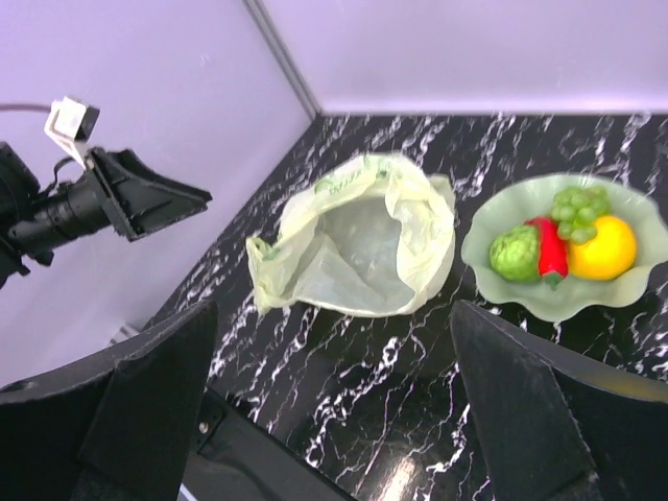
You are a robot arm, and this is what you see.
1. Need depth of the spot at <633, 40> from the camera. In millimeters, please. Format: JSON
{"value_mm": 601}
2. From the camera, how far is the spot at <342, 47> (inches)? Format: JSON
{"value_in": 36.0}
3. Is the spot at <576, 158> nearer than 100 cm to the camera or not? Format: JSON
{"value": true}
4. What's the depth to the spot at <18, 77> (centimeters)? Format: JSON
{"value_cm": 67.3}
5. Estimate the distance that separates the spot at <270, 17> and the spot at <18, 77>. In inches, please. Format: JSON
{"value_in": 21.2}
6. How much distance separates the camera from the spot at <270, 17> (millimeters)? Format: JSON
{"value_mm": 956}
